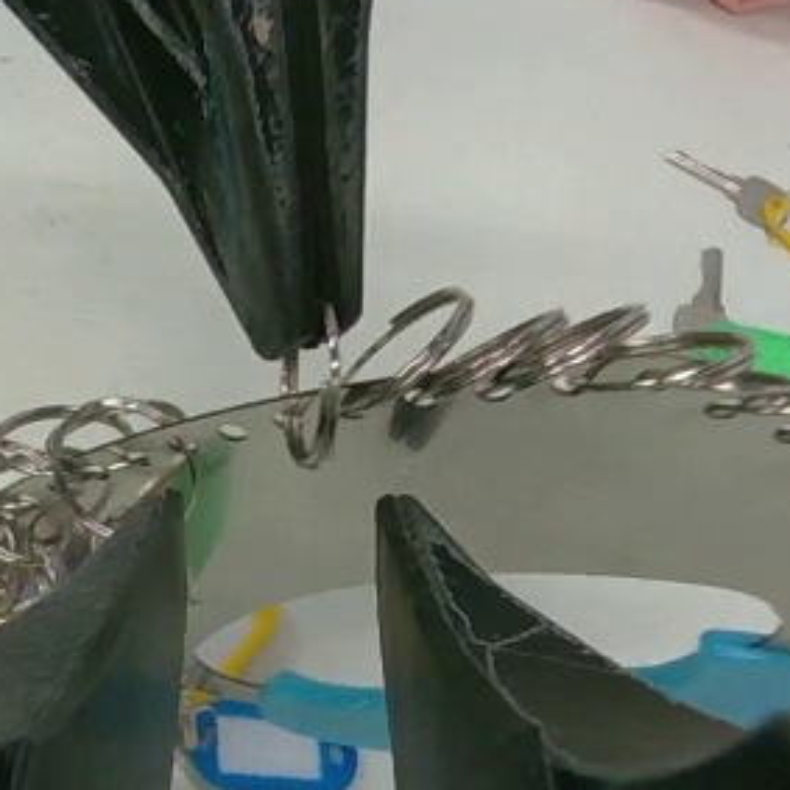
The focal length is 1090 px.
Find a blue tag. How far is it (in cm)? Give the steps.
Location: (244, 752)
Edges: (197, 743), (355, 756)
Span in pixels = √((355 − 197)² + (756 − 743)²) = 159 px
True span ≈ 4.2 cm
Distance = focal length × true span / span in pixels = 1090 × 4.2 / 159 = 28.8 cm
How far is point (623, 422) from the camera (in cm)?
14.3
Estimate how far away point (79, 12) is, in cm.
14.4
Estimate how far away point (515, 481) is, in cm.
15.3
